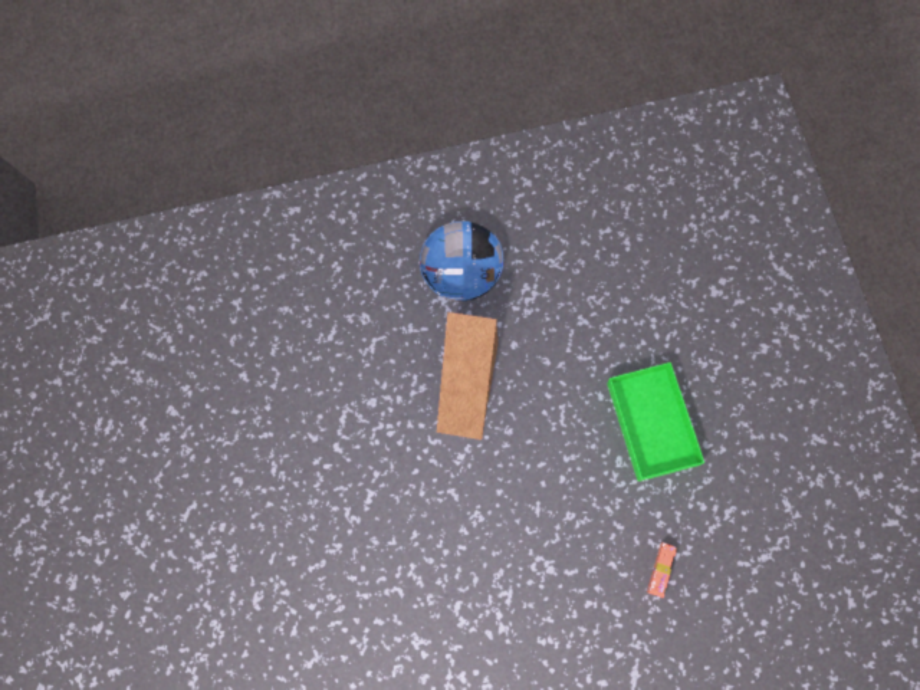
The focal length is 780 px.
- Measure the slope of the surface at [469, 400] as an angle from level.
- Roughly 39 deg.
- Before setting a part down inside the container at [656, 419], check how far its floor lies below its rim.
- Roughly 3.3 cm.
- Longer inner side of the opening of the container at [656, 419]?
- Roughly 14.6 cm.
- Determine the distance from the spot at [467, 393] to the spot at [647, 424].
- Roughly 26.7 cm.
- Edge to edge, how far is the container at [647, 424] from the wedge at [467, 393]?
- Roughly 16.9 cm.
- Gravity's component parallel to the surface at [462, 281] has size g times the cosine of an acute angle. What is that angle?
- Roughly 89 deg.
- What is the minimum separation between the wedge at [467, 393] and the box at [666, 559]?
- Roughly 29.0 cm.
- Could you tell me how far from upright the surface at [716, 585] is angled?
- Roughly 90 deg.
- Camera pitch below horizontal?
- Roughly 74 deg.
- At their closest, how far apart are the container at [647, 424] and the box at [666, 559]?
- Roughly 8.9 cm.
